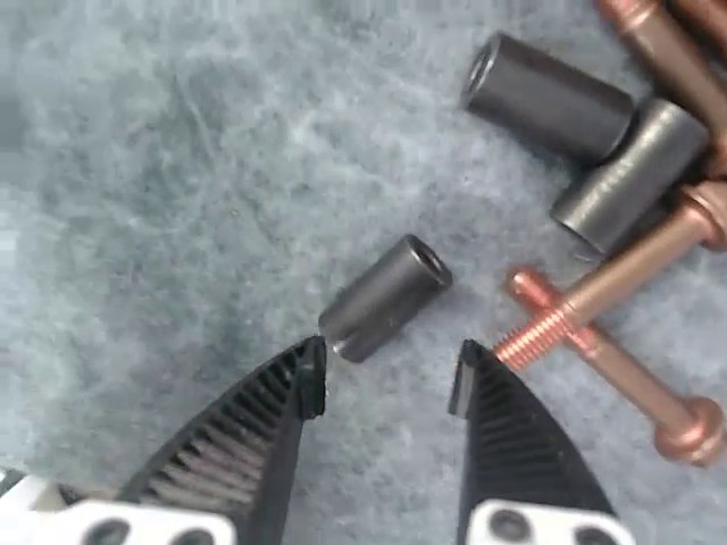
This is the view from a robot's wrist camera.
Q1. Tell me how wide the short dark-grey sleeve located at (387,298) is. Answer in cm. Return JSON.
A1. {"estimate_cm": 1.7}

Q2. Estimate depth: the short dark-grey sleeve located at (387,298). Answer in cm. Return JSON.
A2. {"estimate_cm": 13.4}

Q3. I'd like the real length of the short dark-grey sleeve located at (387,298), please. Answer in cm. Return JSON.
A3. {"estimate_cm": 3.7}

